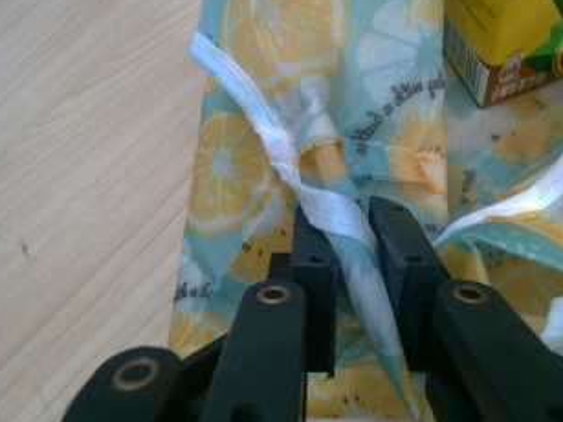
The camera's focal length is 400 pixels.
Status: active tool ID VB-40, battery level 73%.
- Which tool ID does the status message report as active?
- The active tool ID is VB-40.
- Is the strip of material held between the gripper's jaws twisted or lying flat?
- Twisted
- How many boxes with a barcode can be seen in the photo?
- There is one box with a barcode.
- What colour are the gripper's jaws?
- Black
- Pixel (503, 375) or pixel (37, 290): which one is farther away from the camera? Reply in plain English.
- It's pixel (37, 290).
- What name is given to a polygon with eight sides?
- A polygon with eight sides is called an octagon.
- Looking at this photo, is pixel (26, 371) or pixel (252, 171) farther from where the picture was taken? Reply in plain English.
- Pixel (26, 371) is farther.
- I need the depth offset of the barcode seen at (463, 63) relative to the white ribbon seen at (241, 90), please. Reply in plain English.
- Approximately 1.1 inches.
